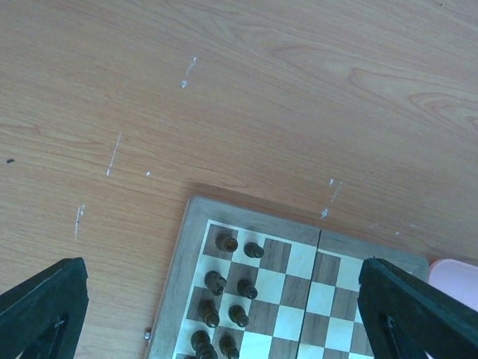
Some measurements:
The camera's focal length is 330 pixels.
Input: side-to-side offset of the dark brown pawn at (236, 312) from fingertips
(Unit: m) Count left as positive.
Output: -0.013
Input: Looking down the gripper's axis, how far ahead of the tips is the dark brown pawn at (236, 312)? (Unit: m)
Output: 0.147
Input: The dark brown pawn at (236, 312) relative to the end effector axis, up/down, as seen from the wrist camera? (Unit: m) Positive means up.
Output: -0.189
